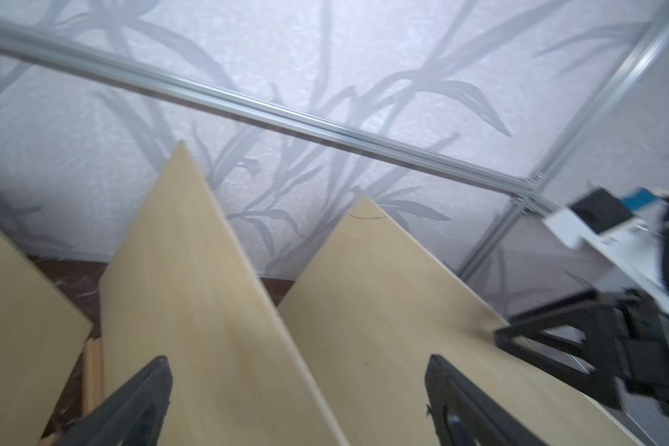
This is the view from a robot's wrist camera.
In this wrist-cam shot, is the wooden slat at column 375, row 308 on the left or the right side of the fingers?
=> right
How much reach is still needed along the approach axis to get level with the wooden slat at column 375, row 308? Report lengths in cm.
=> 22.9
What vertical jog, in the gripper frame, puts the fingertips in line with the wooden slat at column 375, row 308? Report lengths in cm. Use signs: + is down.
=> 19.6
